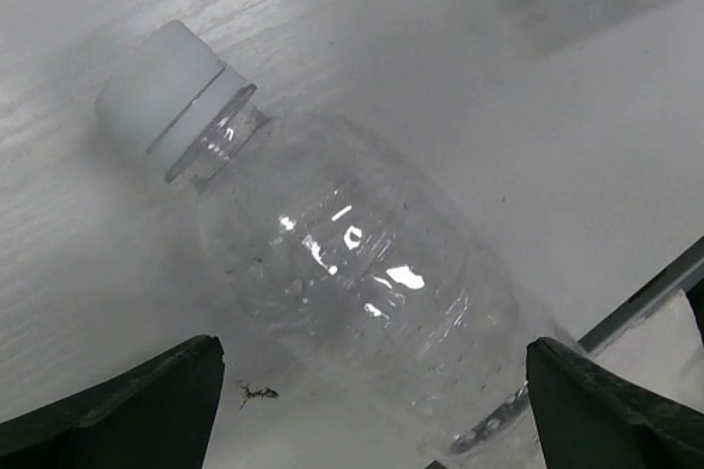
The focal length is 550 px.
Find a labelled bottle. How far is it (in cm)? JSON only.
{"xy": [333, 245], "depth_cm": 17.0}
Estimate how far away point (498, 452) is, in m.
0.236
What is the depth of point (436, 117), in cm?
19.2
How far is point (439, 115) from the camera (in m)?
0.192
